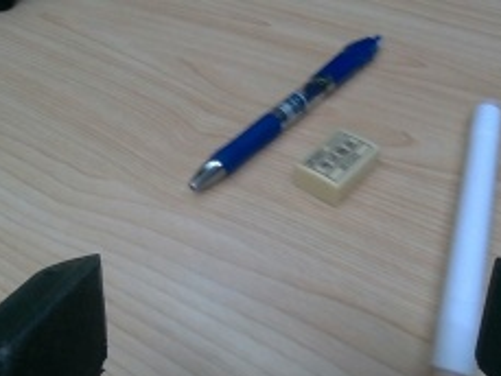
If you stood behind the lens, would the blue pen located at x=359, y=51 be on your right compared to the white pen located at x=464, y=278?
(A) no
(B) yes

A

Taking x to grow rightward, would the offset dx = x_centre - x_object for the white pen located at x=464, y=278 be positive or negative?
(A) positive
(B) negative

B

